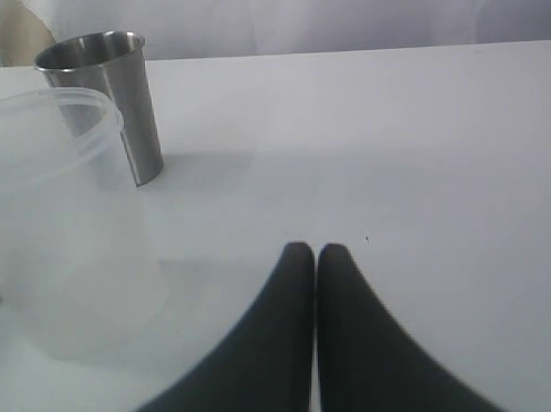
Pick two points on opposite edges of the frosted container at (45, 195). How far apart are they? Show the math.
True span ≈ 14.7 cm
Edge pixels: (19, 96), (87, 352)
Span in pixels = √((87 − 19)² + (352 − 96)²) = 265 px
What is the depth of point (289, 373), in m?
0.071
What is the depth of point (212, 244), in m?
0.397
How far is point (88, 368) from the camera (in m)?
0.311
